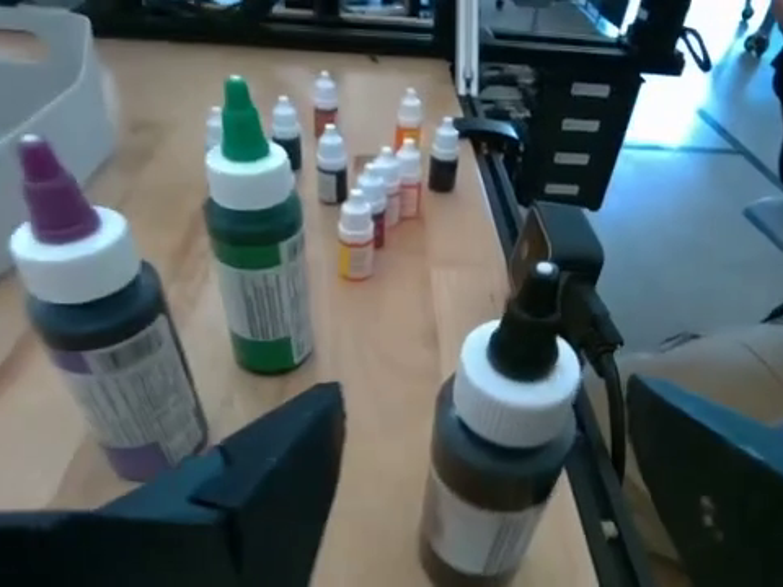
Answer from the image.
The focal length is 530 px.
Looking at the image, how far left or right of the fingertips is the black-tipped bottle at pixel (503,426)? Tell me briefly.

Maybe 0.5 centimeters to the right.

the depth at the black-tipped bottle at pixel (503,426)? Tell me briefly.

Around 11.4 centimeters.

